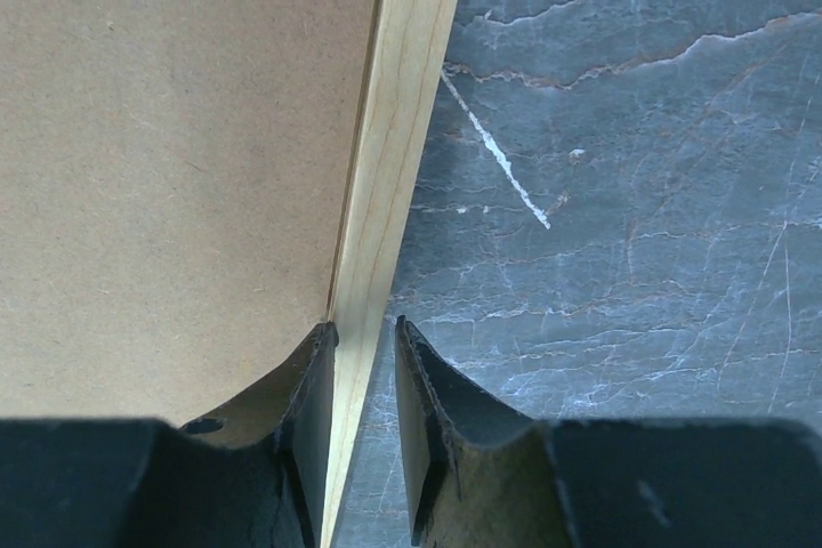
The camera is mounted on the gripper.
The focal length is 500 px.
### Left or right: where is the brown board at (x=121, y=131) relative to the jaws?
left

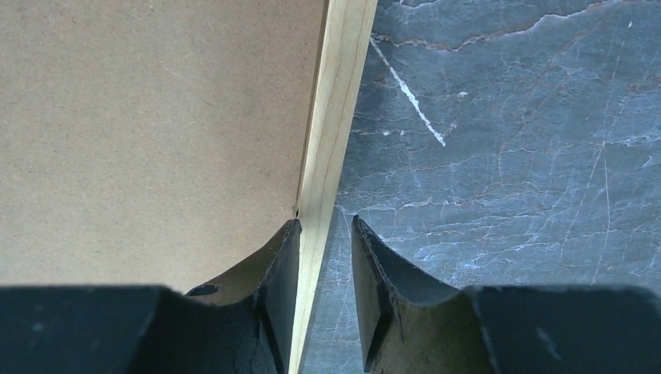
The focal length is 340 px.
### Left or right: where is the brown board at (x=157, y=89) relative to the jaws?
left

